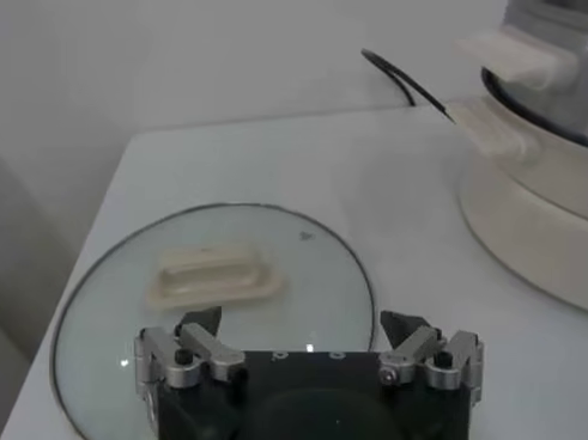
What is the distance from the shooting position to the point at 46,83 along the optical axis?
0.54 m

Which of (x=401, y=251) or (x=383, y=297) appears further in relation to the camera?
(x=401, y=251)

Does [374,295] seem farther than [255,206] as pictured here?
No

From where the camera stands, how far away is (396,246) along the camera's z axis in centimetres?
40.8

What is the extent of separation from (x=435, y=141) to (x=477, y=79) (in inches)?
6.52

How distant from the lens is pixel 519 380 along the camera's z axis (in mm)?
300

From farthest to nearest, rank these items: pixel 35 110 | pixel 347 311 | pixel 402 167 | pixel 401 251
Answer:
1. pixel 35 110
2. pixel 402 167
3. pixel 401 251
4. pixel 347 311

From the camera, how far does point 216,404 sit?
0.450 feet

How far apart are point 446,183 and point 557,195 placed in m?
0.18

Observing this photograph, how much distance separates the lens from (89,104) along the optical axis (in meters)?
0.56

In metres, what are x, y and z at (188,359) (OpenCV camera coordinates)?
(-0.041, 0.055, 0.153)

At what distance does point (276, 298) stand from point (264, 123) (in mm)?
341

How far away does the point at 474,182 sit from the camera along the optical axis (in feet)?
1.34

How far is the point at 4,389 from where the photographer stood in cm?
63.1

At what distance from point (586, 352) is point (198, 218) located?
374mm

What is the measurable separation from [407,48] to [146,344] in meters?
0.57

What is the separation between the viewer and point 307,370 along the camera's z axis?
154 millimetres

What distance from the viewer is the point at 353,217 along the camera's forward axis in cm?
44.4

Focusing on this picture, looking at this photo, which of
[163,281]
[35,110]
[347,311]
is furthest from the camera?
[35,110]

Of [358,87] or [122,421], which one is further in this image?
[358,87]

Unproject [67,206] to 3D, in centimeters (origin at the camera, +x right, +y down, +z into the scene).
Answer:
(-38.9, -2.4, 66.1)

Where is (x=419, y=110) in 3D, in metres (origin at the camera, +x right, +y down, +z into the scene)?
(0.199, -0.173, 0.630)

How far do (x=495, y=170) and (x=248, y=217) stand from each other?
249 mm
